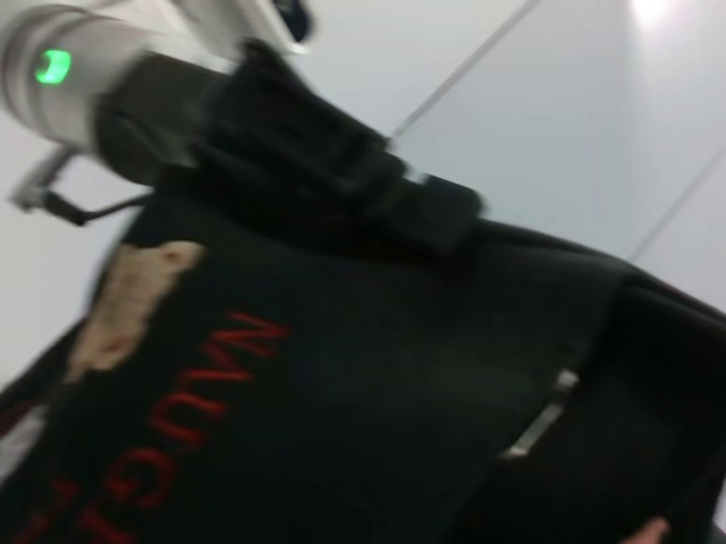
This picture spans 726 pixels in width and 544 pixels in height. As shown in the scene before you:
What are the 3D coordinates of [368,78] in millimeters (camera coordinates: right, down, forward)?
(-3, -237, 838)

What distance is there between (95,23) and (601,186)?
608mm

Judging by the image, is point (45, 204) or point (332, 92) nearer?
point (45, 204)

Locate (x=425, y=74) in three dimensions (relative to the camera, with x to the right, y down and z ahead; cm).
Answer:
(7.0, -25.5, 88.0)

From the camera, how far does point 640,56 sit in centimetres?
82.5

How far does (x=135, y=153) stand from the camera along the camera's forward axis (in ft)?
0.742

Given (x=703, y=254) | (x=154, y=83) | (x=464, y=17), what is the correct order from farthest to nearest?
1. (x=464, y=17)
2. (x=703, y=254)
3. (x=154, y=83)

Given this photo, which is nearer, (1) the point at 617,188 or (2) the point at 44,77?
(2) the point at 44,77

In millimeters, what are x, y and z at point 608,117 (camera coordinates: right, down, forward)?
(272, -179, 792)

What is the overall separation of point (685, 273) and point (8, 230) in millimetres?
664

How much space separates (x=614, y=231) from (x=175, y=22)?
0.541 metres

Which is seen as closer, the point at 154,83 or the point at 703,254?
the point at 154,83

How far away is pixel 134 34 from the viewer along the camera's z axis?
24.1cm

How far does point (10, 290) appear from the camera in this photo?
0.708m

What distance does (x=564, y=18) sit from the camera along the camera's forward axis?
2.938 feet

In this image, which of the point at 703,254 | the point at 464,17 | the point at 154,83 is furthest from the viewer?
the point at 464,17

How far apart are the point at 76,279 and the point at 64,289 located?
0.016 m

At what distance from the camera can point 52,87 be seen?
9.62 inches

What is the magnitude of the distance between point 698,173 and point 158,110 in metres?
0.655

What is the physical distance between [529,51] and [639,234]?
30.8 cm

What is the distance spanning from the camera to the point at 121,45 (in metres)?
0.235

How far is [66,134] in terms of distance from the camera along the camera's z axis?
24.7cm

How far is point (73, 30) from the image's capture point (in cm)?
25.0
